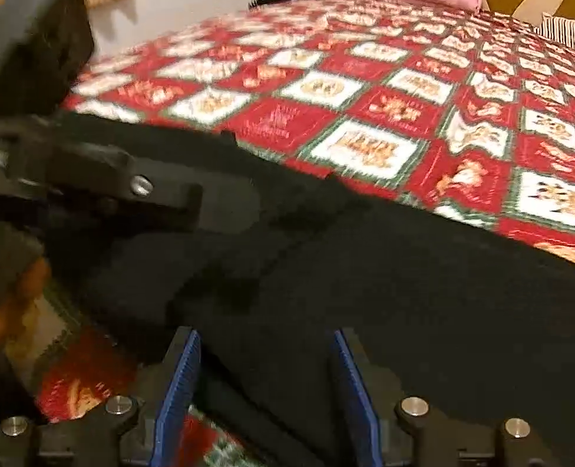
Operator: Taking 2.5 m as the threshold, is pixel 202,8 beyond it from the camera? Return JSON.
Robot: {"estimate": false}
